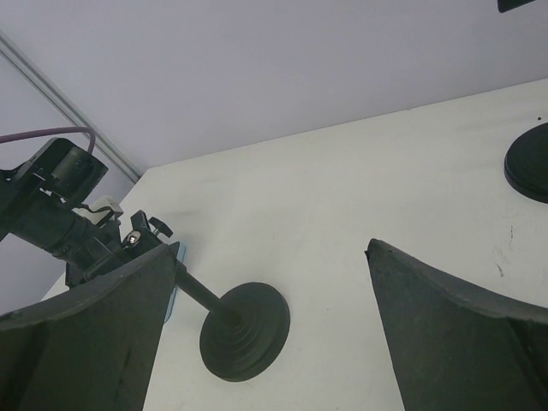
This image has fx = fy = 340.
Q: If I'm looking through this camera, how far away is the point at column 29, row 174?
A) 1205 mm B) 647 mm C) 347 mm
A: C
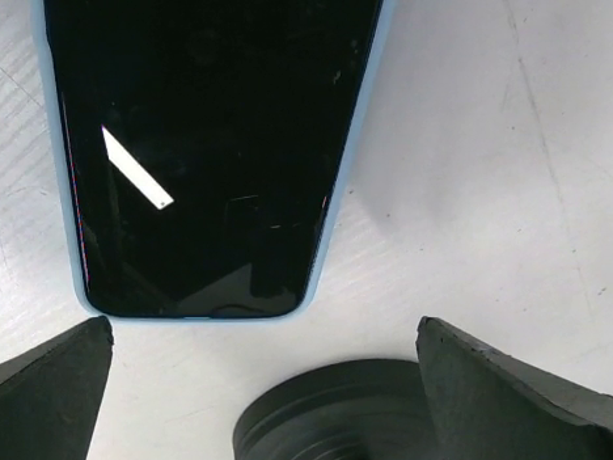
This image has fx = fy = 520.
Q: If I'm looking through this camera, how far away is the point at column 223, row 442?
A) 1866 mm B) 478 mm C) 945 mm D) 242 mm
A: D
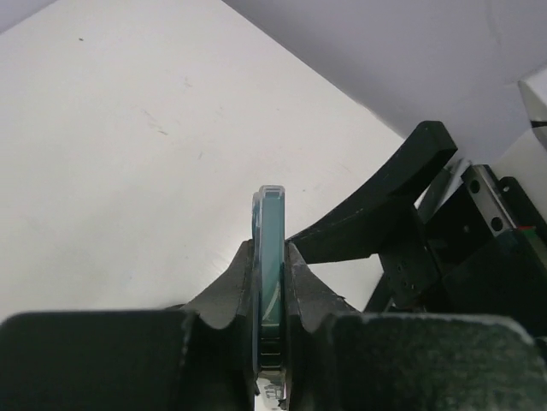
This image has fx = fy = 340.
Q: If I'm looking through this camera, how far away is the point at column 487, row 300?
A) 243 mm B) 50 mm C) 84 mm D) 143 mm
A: D
